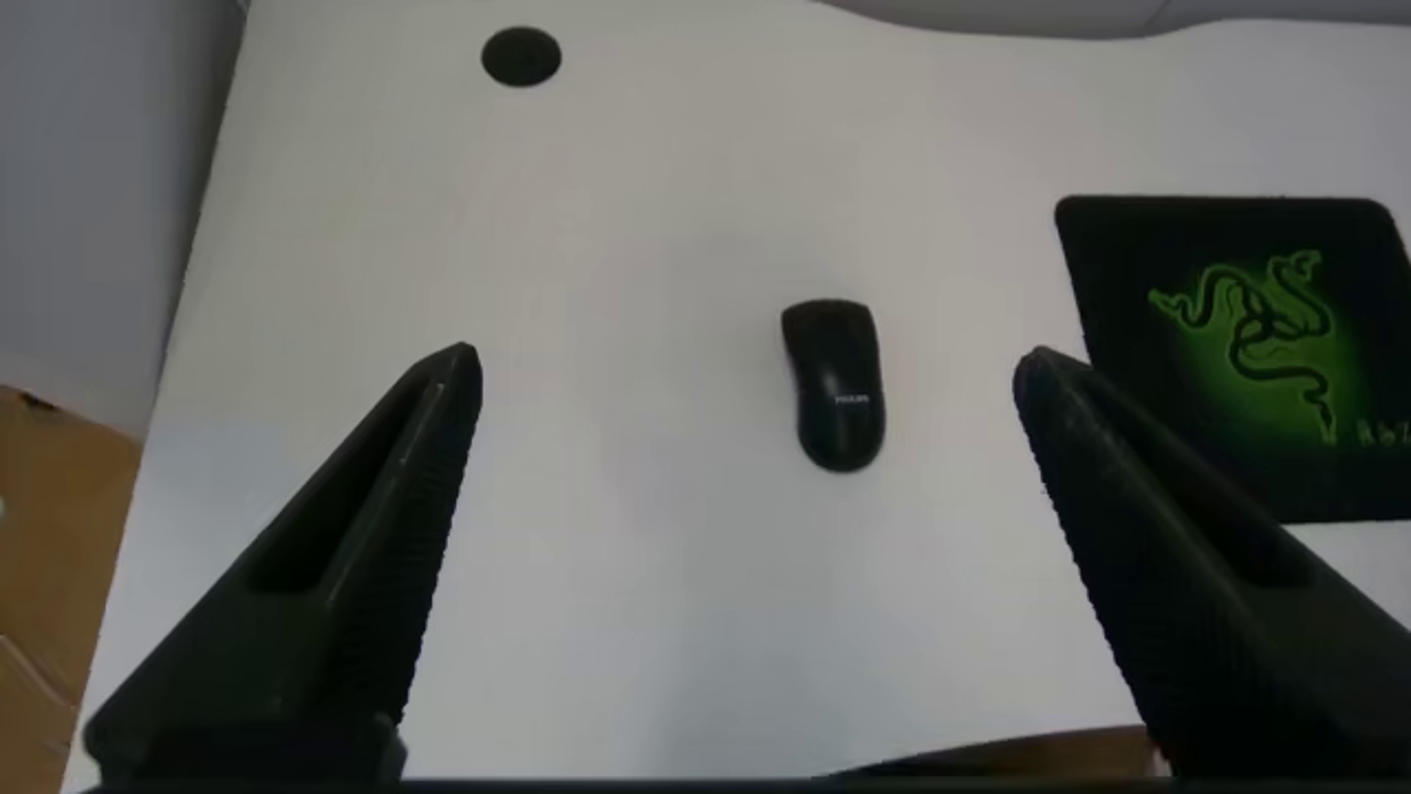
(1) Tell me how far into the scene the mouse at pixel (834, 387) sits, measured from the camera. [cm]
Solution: 42.7 centimeters
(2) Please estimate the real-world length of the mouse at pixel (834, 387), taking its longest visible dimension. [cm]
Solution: 11.0 centimeters
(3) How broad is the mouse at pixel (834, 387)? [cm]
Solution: 5.0 centimeters
